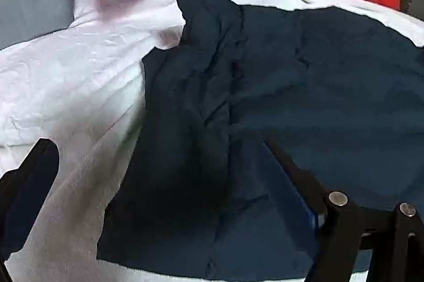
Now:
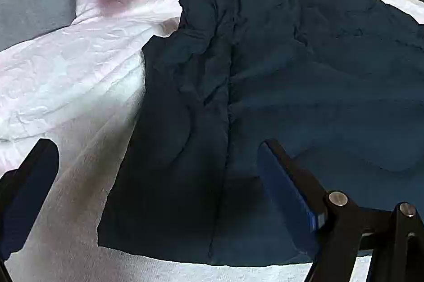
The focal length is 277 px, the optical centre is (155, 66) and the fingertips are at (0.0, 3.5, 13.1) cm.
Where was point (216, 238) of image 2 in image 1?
[214, 254]
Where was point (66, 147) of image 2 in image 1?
[64, 156]
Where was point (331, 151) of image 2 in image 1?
[327, 175]
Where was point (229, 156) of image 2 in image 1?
[229, 178]
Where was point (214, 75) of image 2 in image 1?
[215, 94]
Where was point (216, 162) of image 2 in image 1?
[216, 184]
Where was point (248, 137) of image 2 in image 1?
[248, 159]
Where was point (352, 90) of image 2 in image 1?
[351, 116]
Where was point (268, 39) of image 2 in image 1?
[269, 59]
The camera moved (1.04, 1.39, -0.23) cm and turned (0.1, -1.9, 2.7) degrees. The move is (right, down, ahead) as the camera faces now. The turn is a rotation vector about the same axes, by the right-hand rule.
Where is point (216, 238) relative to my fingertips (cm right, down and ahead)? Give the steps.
In image 1: (214, 254)
Lens distortion: too large to triangulate
Estimated depth ≈ 14.7 cm
Right of the camera ≈ 3.8 cm
Down from the camera ≈ 10.9 cm
From the fingertips = (right, down, depth) - fingertips = (3.8, 10.9, 14.7) - (0.0, 3.5, 13.1) = (3.8, 7.4, 1.6) cm
Between the fingers? no
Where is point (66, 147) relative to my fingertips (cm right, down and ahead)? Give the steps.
In image 1: (64, 156)
Lens distortion: too large to triangulate
Estimated depth ≈ 25.0 cm
Right of the camera ≈ -8.6 cm
Down from the camera ≈ 7.9 cm
From the fingertips = (right, down, depth) - fingertips = (-8.6, 7.9, 25.0) - (0.0, 3.5, 13.1) = (-8.6, 4.4, 11.9) cm
Between the fingers? no
